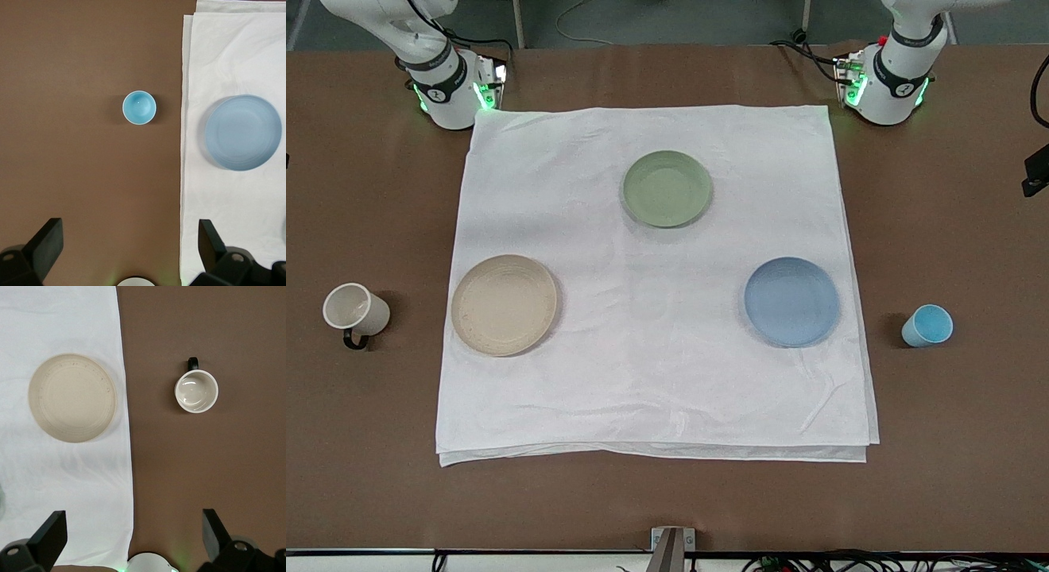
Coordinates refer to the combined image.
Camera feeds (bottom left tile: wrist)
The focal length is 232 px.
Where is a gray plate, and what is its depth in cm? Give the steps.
Pixel: (73, 397)
Endpoints: (28, 398), (116, 398)
Size in the image = 116 - 28 = 88 px
True size ≈ 22.4 cm
Depth = focal length × true size / size in the image = 232 × 22.4 / 88 = 59.1 cm
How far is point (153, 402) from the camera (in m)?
0.604
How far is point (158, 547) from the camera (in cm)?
69.0
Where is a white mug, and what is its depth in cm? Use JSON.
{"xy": [196, 391], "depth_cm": 59.2}
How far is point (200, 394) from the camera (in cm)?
59.3
